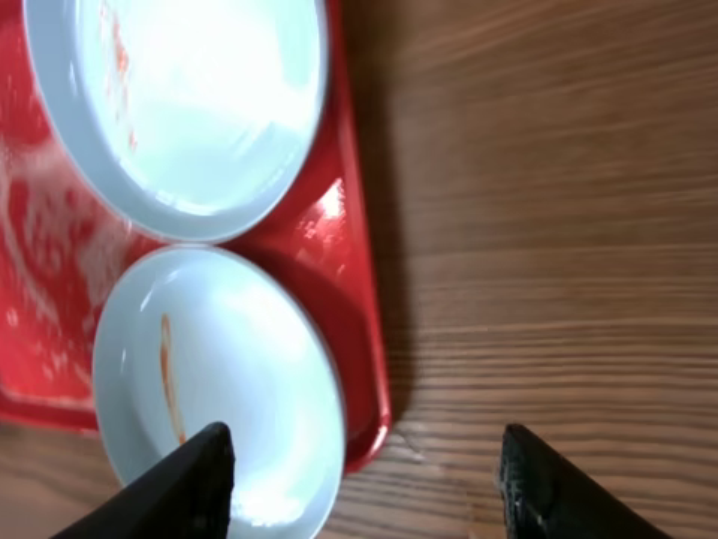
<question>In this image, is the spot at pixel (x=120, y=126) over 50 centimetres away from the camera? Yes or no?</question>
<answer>no</answer>
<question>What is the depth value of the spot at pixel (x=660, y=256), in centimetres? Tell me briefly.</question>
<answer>Relative to the camera, the spot at pixel (x=660, y=256) sits at a depth of 18.3 centimetres.</answer>
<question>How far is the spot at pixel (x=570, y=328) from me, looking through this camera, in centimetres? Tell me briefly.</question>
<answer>The spot at pixel (x=570, y=328) sits 20.3 centimetres from the camera.</answer>
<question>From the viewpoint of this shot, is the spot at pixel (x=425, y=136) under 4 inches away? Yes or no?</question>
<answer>no</answer>
